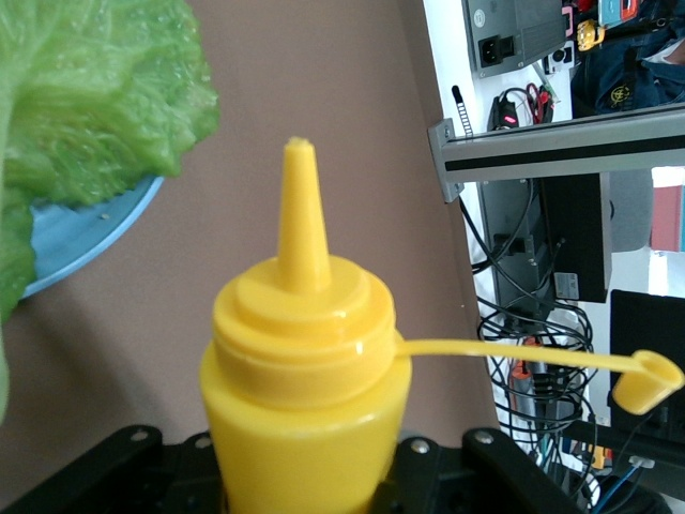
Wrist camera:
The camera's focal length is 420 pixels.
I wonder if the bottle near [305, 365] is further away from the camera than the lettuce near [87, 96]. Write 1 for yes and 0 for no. 0
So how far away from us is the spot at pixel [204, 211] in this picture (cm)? 21.6 cm.
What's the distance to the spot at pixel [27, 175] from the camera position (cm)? 12.2 cm.
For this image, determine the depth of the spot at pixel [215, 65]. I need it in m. 0.219 m.
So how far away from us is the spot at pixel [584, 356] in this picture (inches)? 4.4 in.
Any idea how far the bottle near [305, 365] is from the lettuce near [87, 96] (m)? 0.114 m.
